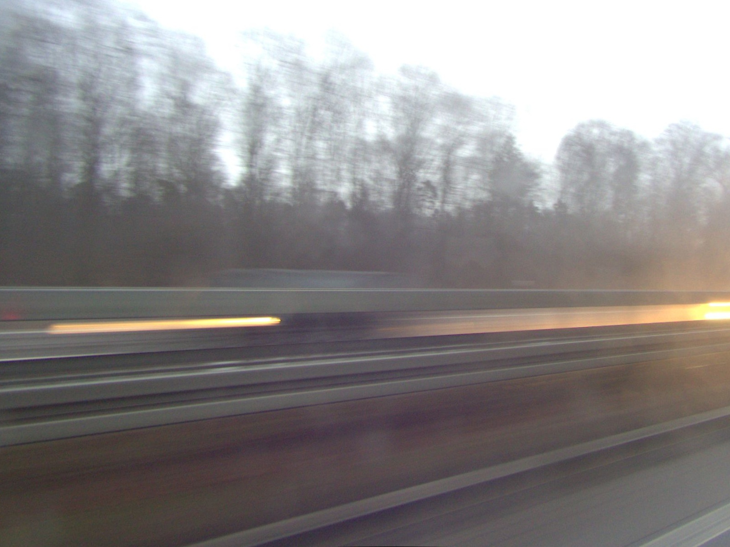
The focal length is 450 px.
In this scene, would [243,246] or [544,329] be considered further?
[243,246]

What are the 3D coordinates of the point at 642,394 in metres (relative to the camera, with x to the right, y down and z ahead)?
(3.28, 1.38, 5.10)

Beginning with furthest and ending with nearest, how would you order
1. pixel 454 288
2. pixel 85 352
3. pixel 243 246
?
1. pixel 243 246
2. pixel 454 288
3. pixel 85 352

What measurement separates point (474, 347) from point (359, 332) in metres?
1.15

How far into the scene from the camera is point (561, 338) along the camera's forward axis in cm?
528

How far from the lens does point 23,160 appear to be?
31969 millimetres

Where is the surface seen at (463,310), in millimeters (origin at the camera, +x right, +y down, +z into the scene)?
(939, 335, 4217)

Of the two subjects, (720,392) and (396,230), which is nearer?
(720,392)

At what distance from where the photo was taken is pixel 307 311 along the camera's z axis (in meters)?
3.53

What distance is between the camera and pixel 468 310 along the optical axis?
4246 mm

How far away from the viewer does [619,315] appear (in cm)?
552

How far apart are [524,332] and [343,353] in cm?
209

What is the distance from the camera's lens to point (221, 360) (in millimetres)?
3810

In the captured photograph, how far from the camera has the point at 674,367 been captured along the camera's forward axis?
631 cm

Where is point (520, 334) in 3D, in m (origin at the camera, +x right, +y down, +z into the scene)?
(1.74, 0.65, 4.90)

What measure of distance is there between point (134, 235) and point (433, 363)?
8.02ft

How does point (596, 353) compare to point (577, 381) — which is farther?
point (577, 381)

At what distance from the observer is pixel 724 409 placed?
4711 millimetres

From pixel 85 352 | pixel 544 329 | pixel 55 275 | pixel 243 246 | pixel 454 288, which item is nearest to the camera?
pixel 55 275

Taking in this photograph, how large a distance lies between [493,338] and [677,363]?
414cm

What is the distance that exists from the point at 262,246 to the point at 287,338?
2.49ft

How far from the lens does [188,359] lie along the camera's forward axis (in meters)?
3.45

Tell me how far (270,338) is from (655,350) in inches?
183
